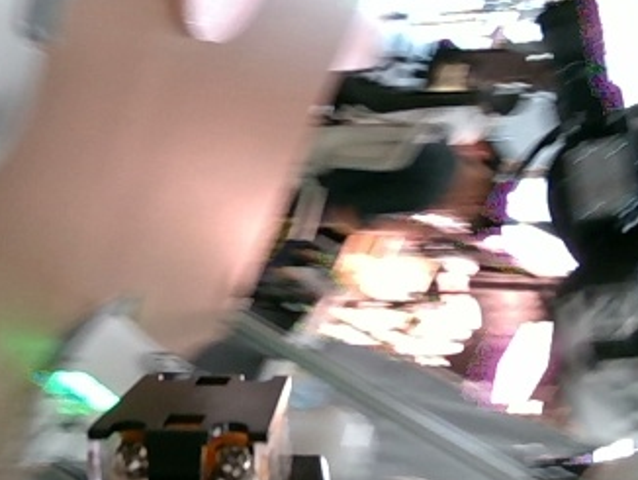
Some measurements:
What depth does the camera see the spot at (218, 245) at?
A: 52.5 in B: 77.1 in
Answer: A
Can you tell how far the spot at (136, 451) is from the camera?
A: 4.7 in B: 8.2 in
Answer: A
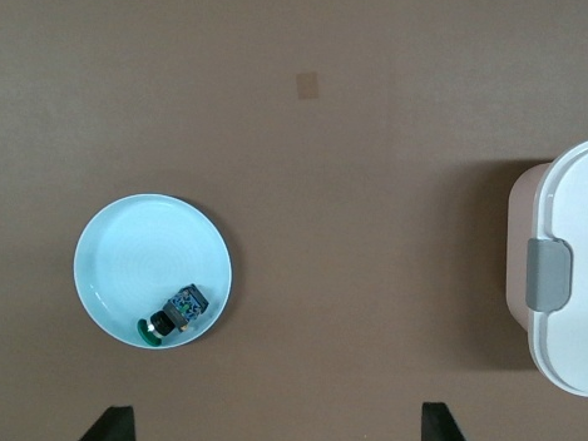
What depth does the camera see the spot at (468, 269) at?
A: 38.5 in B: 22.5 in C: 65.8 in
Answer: B
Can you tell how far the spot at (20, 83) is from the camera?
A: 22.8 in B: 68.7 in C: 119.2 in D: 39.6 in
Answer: A
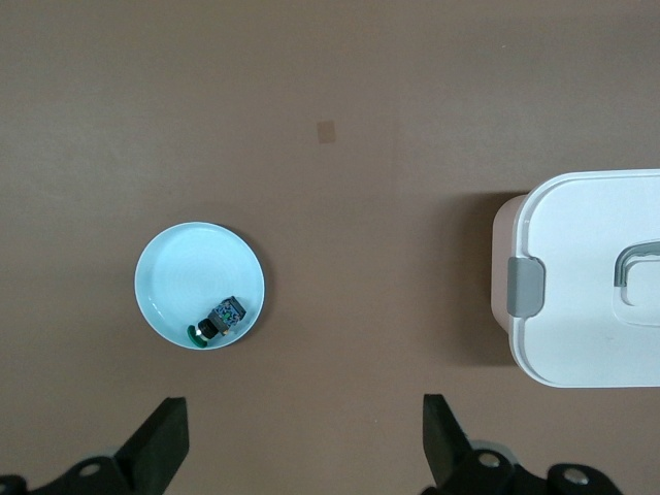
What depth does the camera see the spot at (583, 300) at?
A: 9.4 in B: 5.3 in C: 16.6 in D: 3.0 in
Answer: C
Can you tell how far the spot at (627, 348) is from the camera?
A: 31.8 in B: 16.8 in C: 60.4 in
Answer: B
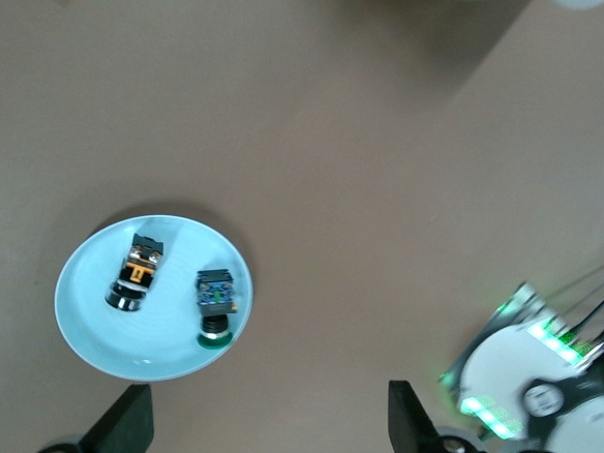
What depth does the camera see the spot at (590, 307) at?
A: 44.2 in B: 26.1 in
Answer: B
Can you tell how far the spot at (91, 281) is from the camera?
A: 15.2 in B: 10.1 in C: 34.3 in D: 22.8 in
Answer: A
